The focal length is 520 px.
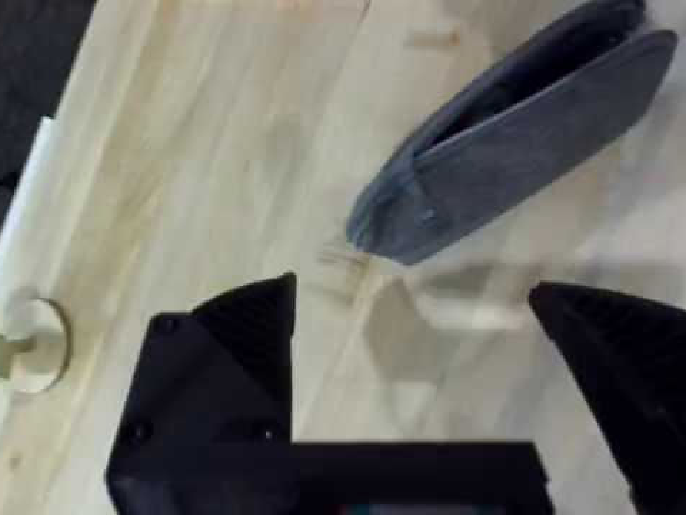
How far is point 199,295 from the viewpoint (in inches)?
19.09

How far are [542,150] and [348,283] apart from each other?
0.584 ft

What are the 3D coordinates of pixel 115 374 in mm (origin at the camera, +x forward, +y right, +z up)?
(507, -230, -118)

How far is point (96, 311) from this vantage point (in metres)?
0.52

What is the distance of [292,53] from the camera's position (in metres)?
0.48

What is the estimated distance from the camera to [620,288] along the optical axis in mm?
381

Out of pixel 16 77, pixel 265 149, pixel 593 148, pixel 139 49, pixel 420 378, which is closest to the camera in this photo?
pixel 593 148

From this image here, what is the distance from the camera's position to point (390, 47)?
449 mm

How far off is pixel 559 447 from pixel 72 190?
20.54 inches

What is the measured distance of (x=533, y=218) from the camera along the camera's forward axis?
1.320ft

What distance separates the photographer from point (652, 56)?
0.33 metres

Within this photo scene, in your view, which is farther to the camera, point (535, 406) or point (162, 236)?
point (162, 236)

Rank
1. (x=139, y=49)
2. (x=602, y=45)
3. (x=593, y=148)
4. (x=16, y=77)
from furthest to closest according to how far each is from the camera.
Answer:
(x=16, y=77) → (x=139, y=49) → (x=593, y=148) → (x=602, y=45)

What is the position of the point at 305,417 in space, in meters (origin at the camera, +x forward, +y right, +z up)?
(0.441, -0.033, -0.136)

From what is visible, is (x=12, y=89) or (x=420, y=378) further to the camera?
(x=12, y=89)

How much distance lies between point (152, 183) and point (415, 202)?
0.29 meters

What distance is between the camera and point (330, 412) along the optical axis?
43.5 cm

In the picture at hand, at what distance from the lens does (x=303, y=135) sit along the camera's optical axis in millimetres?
467

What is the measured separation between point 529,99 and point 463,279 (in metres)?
0.15

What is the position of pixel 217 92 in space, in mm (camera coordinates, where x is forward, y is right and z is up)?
(500, -122, 161)

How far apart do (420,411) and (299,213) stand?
0.635 ft

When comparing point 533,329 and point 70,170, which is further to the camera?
point 70,170

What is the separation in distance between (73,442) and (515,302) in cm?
45.1
